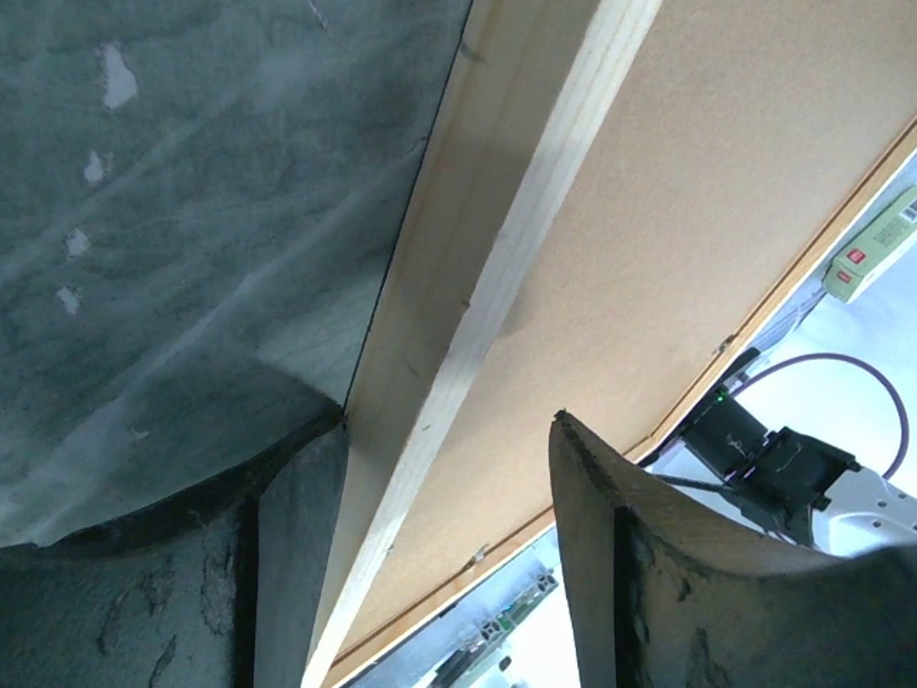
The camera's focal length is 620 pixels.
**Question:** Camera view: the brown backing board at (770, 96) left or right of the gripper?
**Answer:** Right

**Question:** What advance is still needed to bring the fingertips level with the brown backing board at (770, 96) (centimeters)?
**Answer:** 7.6 centimeters

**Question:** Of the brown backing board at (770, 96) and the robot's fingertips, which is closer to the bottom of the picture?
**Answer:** The robot's fingertips

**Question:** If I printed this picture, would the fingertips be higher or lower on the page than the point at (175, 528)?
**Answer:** Higher

